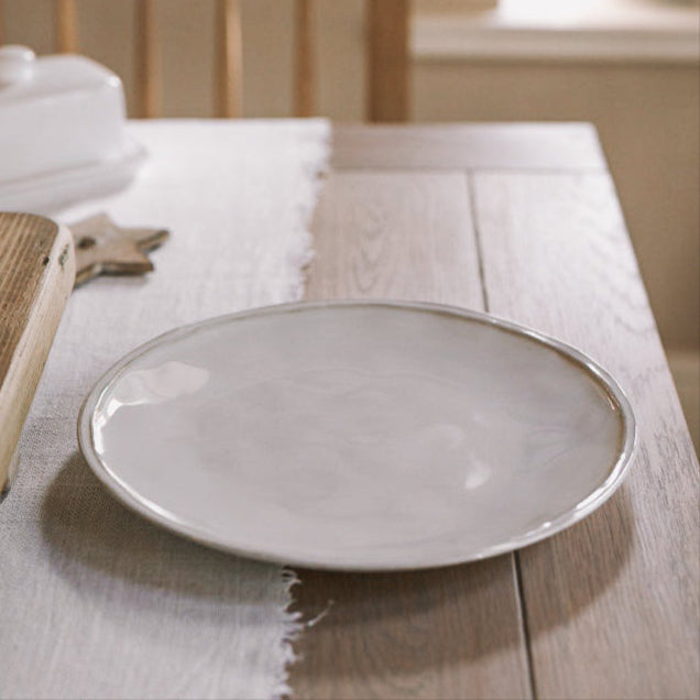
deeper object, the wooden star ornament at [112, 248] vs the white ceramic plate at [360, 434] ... The wooden star ornament
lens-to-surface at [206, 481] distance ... 836 millimeters
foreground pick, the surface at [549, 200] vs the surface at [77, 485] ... The surface at [77, 485]
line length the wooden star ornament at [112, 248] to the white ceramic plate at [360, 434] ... 308 millimeters
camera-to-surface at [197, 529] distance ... 791 millimeters
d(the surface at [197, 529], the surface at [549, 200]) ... 559 millimeters
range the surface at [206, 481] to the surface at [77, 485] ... 74 millimeters
